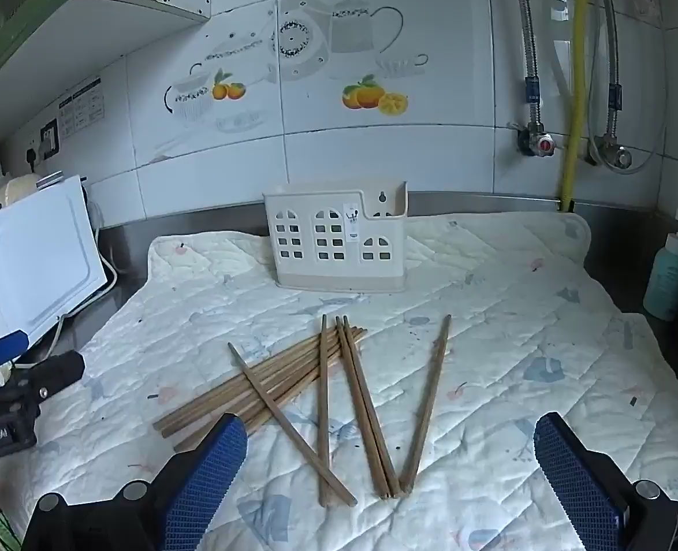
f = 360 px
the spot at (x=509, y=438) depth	23.2 centimetres
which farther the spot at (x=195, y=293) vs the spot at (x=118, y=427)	the spot at (x=195, y=293)
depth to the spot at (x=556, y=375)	28.3 centimetres
